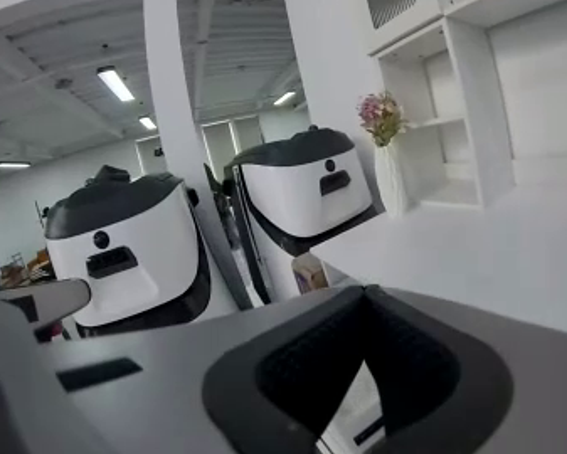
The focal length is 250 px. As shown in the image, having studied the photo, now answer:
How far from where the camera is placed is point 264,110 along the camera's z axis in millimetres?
5516

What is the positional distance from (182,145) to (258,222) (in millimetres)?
742

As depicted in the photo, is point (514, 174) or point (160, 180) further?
point (160, 180)

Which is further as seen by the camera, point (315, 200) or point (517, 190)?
point (315, 200)

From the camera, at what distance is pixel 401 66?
65.9cm

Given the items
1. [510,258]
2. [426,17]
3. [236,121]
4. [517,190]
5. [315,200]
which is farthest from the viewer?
[236,121]

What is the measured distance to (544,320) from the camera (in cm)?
20.3

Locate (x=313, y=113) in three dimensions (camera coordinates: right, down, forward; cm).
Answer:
(17.8, -76.4, 161.9)

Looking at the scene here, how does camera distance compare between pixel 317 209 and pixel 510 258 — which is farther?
pixel 317 209

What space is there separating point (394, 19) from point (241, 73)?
165.73 inches

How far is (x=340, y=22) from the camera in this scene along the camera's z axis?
1.003m

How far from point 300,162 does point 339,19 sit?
31.93 inches

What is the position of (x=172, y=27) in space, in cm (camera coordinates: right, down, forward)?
(-77.8, -115.3, 131.1)

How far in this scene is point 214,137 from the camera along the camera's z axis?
5438mm

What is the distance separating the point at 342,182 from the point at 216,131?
5.044m

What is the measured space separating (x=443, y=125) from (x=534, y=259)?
643 millimetres

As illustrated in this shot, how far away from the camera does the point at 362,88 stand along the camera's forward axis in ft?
3.440

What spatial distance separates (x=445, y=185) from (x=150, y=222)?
3.236ft

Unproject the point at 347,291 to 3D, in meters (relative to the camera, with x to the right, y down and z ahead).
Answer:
(0.026, 0.028, 0.108)

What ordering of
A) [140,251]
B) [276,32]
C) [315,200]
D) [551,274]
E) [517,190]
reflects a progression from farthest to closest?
[276,32], [315,200], [140,251], [517,190], [551,274]

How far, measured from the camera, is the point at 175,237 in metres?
0.901

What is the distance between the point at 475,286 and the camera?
12.45 inches

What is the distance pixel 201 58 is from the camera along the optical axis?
289.1 centimetres
